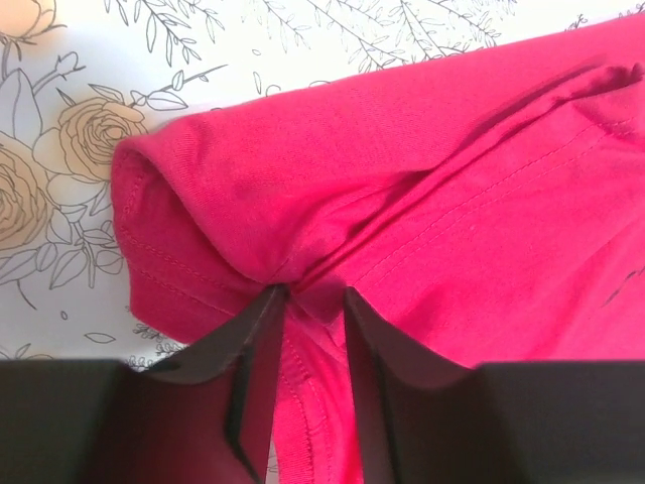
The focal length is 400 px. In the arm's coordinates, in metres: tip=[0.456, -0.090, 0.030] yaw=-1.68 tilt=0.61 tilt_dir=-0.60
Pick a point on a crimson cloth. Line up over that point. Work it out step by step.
Crimson cloth: pixel (467, 187)
Spot straight below the gripper: (310, 293)
Gap right in the image ≈ 0.061 m
Gap up in the image ≈ 0.037 m
Image right, in the arm's axes = (cos(yaw), sin(yaw)) = (cos(-1.68), sin(-1.68)) = (-0.109, -0.994)
Image up, in the arm's axes = (-sin(yaw), cos(yaw)) = (0.994, -0.109)
Move = gap right × image right + gap up × image up = 0.061 × (-0.109, -0.994) + 0.037 × (0.994, -0.109) = (0.030, -0.065) m
Target = tip + move = (0.456, -0.090) + (0.030, -0.065) = (0.486, -0.155) m
Length of the move = √(0.030² + (-0.065)²) = 0.072 m
Already lined up (within 0.02 m)? 0.072 ≥ 0.02, so no
